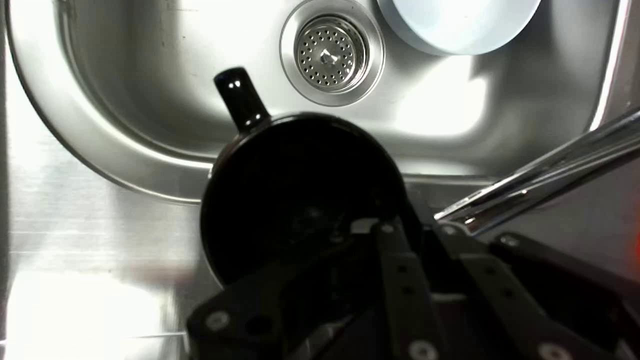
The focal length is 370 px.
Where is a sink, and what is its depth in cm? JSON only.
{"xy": [100, 139], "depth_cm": 22.3}
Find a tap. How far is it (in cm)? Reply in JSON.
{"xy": [540, 172], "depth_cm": 27.5}
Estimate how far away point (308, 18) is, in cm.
40.7
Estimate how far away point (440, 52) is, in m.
0.381
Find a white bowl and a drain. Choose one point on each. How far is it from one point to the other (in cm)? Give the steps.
White bowl: pixel (460, 25), depth: about 43.0 cm
Drain: pixel (328, 54), depth: about 41.8 cm
Offset across the image: about 16.0 cm
Depth offset = 43.0 - 41.8 = 1.2 cm
Total distance = sqrt(offset across the image^2 + depth offset^2) = sqrt(16.0^2 + 1.2^2) = 16.0 cm
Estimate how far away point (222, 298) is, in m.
0.091
